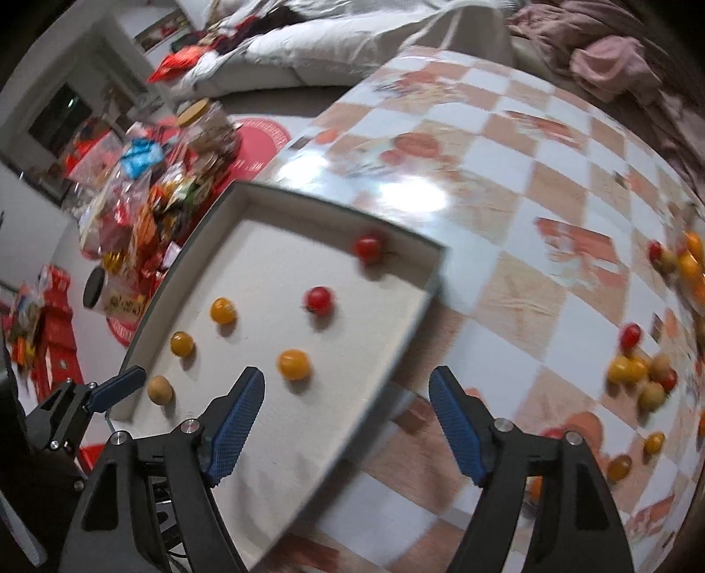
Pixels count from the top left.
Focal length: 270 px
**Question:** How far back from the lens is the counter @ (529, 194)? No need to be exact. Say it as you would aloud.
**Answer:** One hundred ninety millimetres

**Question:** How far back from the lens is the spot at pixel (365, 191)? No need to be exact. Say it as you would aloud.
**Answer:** Two hundred thirty-one millimetres

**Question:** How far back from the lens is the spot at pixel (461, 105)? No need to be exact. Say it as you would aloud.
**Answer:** Two hundred forty-six millimetres

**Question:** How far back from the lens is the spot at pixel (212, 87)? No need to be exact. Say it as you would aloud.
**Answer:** One thousand three hundred sixty-one millimetres

